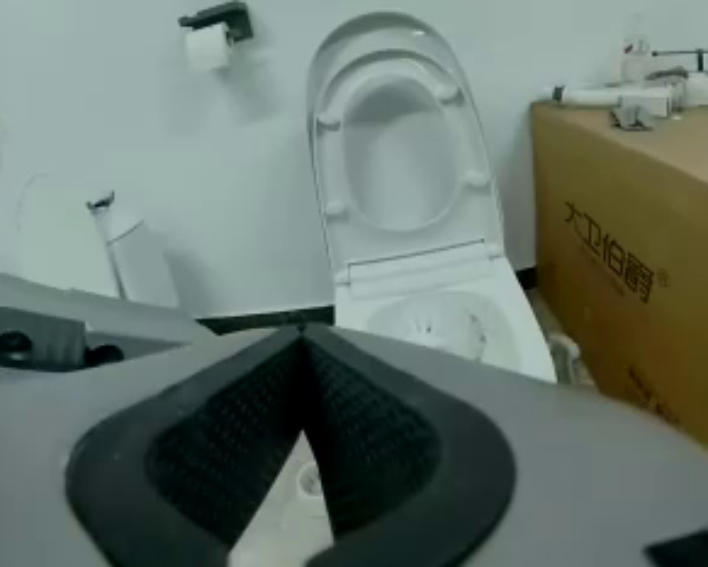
[request] how far is it pixel <465, 181> to the toilet near <434, 310>
Reply in plain English.
[reply] The segment joining pixel <465, 181> and the toilet near <434, 310> has a length of 27.9 centimeters.
[request] how far is it pixel <526, 388> to pixel <444, 249>
Reply in plain English.
[reply] The segment joining pixel <526, 388> and pixel <444, 249> has a length of 76.1 centimeters.
[request] how far is it pixel <59, 276> to pixel <336, 466>
Reply in plain English.
[reply] The segment joining pixel <59, 276> and pixel <336, 466> has a length of 114.5 centimeters.
[request] how far is it pixel <35, 334> to pixel <517, 271>
Reply in plain English.
[reply] The segment joining pixel <35, 334> and pixel <517, 271> has a length of 135.3 centimeters.
[request] Range to the toilet near <434, 310>? Reply in plain English.
[reply] Along the camera's viewing axis, the toilet near <434, 310> is 81.6 centimeters out.
